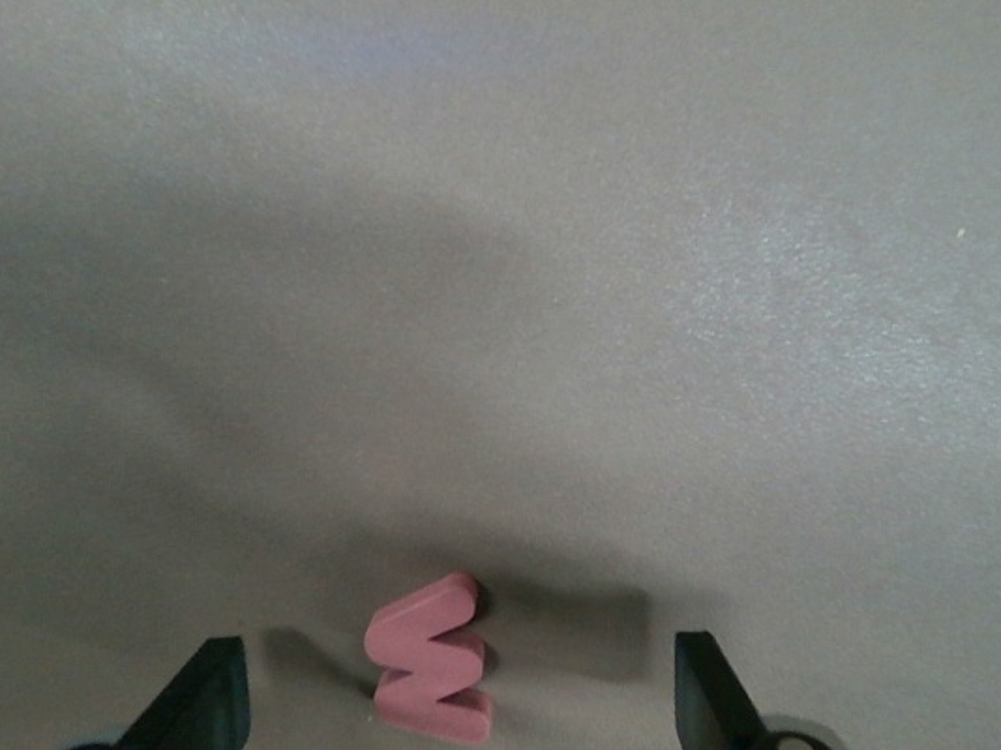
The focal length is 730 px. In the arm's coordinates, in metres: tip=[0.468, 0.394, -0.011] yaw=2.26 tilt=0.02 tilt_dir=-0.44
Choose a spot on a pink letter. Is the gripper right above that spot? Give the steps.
Pink letter: at (428, 655)
Going straight down, the gripper lands at: (462, 643)
Offset right in the image ≈ -0.006 m
Offset up in the image ≈ 0.004 m
Image right, in the arm's axes = (cos(yaw), sin(yaw)) = (cos(2.26), sin(2.26)) = (-0.636, 0.772)
Image up, in the arm's axes = (-sin(yaw), cos(yaw)) = (-0.772, -0.636)
Move = offset right * image right + offset up * image up = -0.006 * (-0.636, 0.772) + 0.004 * (-0.772, -0.636) = (0.001, -0.007) m
Target = tip + move = (0.468, 0.394) + (0.001, -0.007) = (0.469, 0.387) m
Distance to move = sqrt(0.001^2 + (-0.007)^2) = 0.007 m
Lined up (within 0.02 m)? 0.007 < 0.02, so yes
